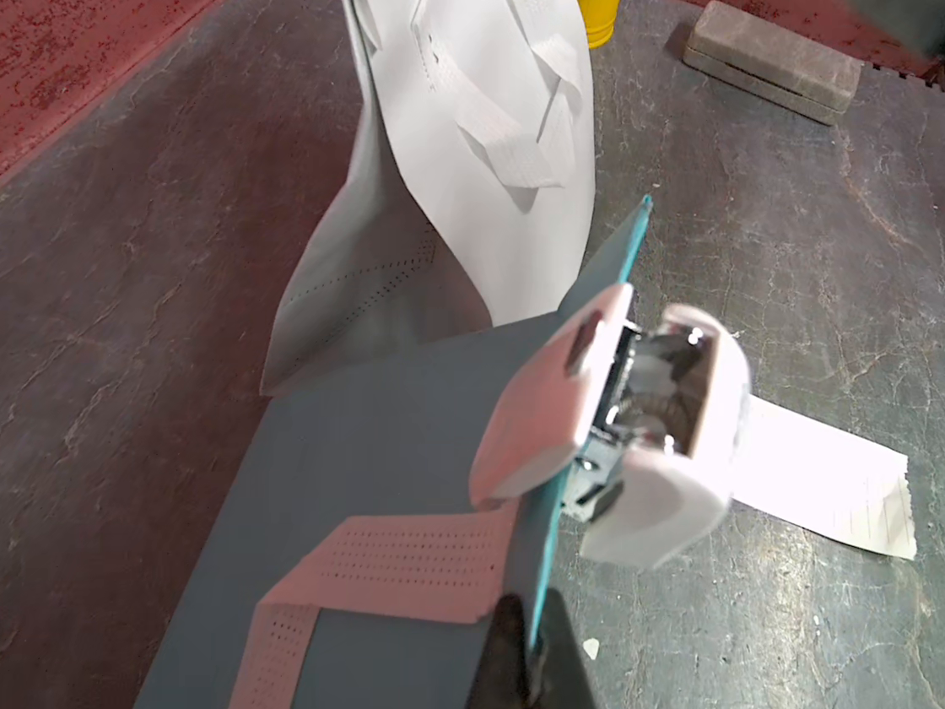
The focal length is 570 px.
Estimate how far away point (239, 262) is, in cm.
39.2
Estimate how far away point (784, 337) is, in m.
0.416
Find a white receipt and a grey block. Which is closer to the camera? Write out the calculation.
White receipt: pixel (818, 476), depth: about 36.2 cm
Grey block: pixel (813, 72), depth: about 53.8 cm
Comparison: 36.2 < 53.8
Closer to the camera: white receipt
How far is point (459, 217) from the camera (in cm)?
21.8
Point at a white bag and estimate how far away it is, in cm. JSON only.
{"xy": [476, 159], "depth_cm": 23.3}
